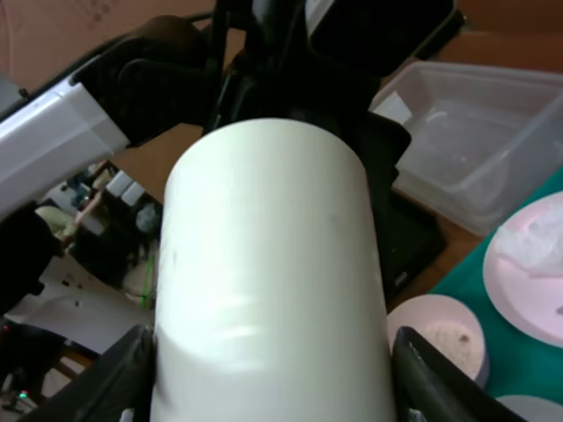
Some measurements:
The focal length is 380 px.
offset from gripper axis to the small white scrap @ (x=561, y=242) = 28 centimeters to the right; 11 centimeters down
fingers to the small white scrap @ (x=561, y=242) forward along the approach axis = 25 centimeters
